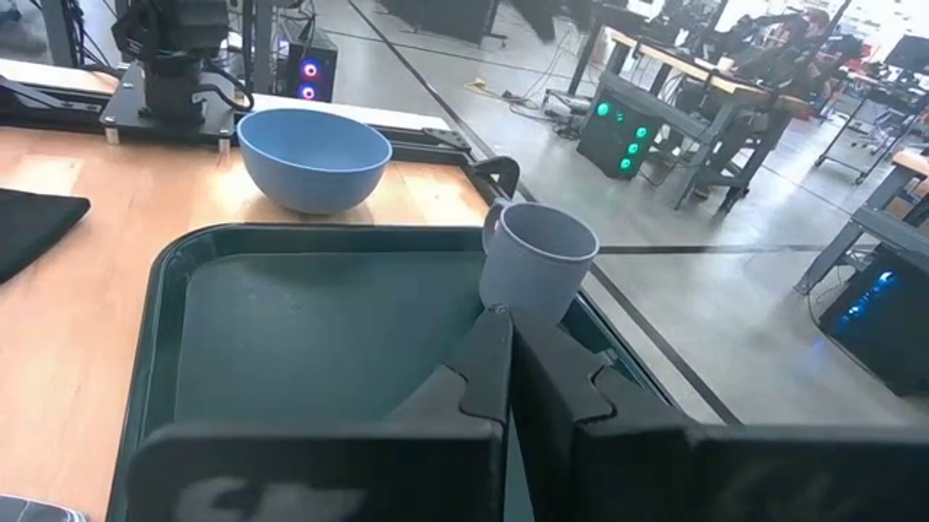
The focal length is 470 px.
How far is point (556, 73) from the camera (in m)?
4.70
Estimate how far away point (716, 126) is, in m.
3.15
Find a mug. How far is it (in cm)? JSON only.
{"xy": [537, 268], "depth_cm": 37.9}
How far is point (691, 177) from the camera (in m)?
3.37
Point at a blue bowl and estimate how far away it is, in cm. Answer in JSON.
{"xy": [314, 154], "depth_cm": 53.3}
